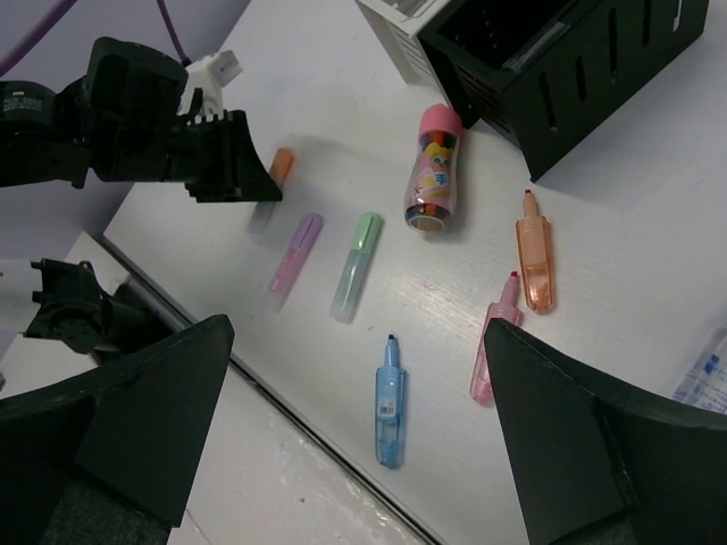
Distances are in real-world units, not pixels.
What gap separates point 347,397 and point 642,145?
34.3cm

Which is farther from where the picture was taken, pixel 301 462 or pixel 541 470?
pixel 301 462

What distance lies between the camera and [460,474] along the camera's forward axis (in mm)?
355

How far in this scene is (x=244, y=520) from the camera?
0.43m

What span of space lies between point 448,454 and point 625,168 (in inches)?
11.06

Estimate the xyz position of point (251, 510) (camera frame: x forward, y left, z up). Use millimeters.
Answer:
(432, 119, -236)

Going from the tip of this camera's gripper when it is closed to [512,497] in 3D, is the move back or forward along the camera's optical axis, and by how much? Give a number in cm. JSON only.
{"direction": "forward", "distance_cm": 18.2}

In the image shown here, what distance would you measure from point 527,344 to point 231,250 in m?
0.52

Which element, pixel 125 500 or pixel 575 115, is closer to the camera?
pixel 125 500

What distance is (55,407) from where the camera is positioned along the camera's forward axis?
0.238ft

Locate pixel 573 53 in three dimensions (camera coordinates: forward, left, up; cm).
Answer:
(31.1, -14.1, 15.2)

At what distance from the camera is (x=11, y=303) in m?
0.44

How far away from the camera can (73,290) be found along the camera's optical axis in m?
0.49

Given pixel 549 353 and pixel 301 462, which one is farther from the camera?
pixel 301 462

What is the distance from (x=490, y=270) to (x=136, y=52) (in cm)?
34.4

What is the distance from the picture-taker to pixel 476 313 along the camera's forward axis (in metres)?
0.39

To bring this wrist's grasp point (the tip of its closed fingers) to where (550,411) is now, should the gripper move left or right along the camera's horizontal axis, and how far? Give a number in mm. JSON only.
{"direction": "right", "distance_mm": 44}

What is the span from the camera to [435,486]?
360 mm

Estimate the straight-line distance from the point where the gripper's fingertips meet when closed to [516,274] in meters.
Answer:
0.27

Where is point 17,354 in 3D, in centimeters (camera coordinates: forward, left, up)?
(74.9, 60.5, -14.6)

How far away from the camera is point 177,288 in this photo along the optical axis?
60.4 cm

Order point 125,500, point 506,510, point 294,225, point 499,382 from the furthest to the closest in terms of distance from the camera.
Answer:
1. point 294,225
2. point 506,510
3. point 499,382
4. point 125,500

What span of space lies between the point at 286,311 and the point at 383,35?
1.022 ft

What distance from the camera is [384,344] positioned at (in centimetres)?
42.6

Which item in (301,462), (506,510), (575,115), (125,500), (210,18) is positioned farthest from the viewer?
(210,18)

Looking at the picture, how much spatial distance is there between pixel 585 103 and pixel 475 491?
323 mm

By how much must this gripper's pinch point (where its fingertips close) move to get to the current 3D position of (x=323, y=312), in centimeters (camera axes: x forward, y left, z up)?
(32.4, 4.7, -2.7)
